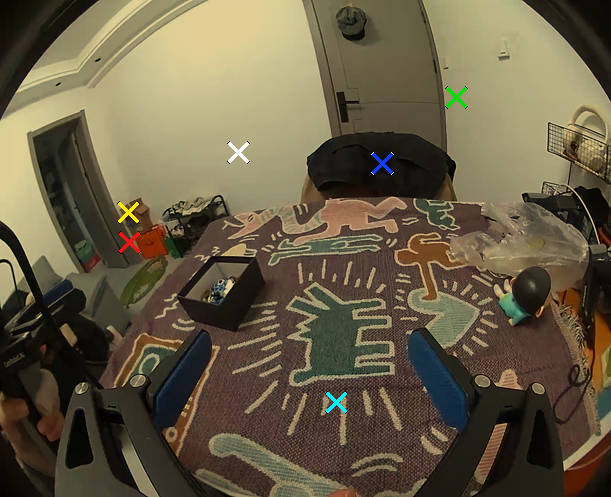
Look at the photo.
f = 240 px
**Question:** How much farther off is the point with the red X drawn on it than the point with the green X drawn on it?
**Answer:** 1.19 metres.

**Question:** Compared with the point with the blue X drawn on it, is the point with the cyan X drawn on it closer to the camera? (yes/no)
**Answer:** Yes.

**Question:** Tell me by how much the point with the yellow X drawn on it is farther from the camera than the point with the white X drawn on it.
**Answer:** 0.30 metres.

